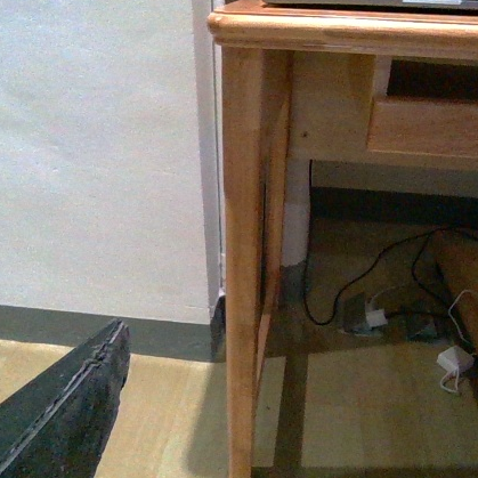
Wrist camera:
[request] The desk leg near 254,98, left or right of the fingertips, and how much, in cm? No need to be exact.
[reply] left by 2 centimeters
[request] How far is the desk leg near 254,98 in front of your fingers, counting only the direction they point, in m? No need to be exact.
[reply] 0.34 meters
